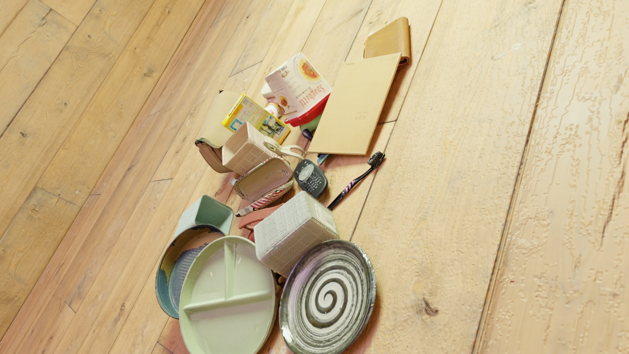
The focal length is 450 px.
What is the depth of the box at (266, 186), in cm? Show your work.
Edges: (236, 214), (292, 178)
Actual span parallel to the image plane ≈ 14.0 cm
Apparent span = √((292 − 236)² + (214 − 178)²) = 67 px
Distance from the camera = focal length × actual span / apparent span = 450 × 14.0 / 67 = 94.0 cm
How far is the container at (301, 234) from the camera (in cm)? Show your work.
Edges: (259, 260), (328, 208)
Actual span parallel to the image plane ≈ 14.3 cm
Apparent span = √((328 − 259)² + (260 − 208)²) = 86 px
Distance from the camera = focal length × actual span / apparent span = 450 × 14.3 / 86 = 74.8 cm
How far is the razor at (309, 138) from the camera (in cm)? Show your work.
Edges: (305, 129), (323, 163)
Actual span parallel to the image plane ≈ 7.9 cm
Apparent span = √((323 − 305)² + (163 − 129)²) = 38 px
Distance from the camera = focal length × actual span / apparent span = 450 × 7.9 / 38 = 93.6 cm
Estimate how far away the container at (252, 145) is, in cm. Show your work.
Edges: (222, 163), (269, 137)
Actual span parallel to the image plane ≈ 12.1 cm
Apparent span = √((269 − 222)² + (163 − 137)²) = 54 px
Distance from the camera = focal length × actual span / apparent span = 450 × 12.1 / 54 = 100.8 cm
